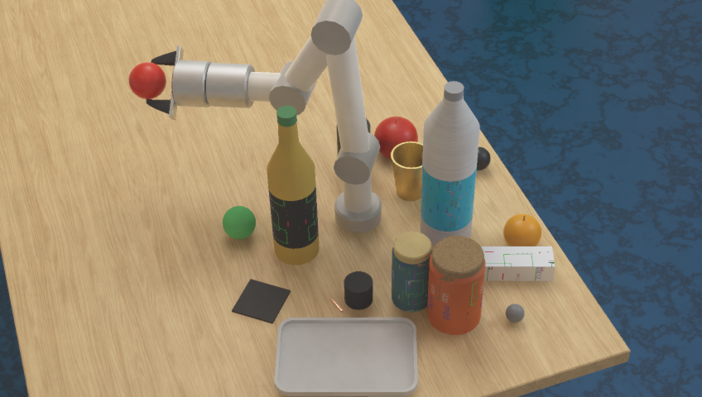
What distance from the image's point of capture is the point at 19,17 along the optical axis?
2.42 m

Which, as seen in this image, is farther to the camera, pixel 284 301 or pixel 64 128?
pixel 64 128

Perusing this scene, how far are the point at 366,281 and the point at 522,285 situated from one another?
0.852 feet

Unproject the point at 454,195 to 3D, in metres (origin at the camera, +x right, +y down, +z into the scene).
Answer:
(0.167, -0.005, 1.832)

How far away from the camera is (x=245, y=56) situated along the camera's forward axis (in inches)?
90.89

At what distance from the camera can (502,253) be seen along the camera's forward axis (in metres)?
1.86

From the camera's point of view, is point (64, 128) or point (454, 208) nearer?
point (454, 208)

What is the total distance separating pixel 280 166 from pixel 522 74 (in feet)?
6.61

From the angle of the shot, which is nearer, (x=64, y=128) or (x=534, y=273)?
(x=534, y=273)

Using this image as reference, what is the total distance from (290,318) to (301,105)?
1.118 feet

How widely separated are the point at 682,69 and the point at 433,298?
2185 mm

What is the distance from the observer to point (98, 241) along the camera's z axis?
194.3 centimetres

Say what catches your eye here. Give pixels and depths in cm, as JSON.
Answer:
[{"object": "ball", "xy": [515, 313], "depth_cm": 177.9}, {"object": "bottle", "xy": [449, 167], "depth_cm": 178.9}]

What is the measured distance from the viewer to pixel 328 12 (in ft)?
5.48

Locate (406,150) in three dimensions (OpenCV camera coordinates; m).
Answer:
(0.096, -0.083, 1.989)

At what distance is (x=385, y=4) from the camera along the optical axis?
2431mm

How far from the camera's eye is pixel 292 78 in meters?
1.79

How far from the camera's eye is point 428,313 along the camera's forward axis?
1790 mm
